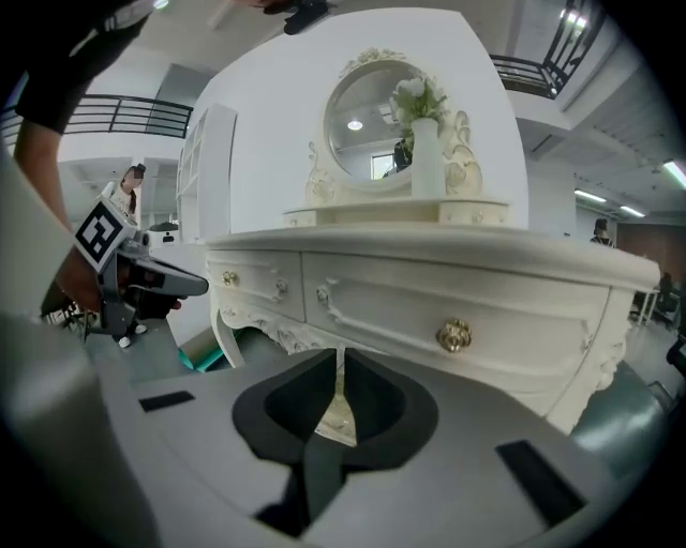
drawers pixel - (429,311)
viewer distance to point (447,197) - 31 centimetres
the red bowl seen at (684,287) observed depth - not in frame
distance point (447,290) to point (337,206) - 43 centimetres
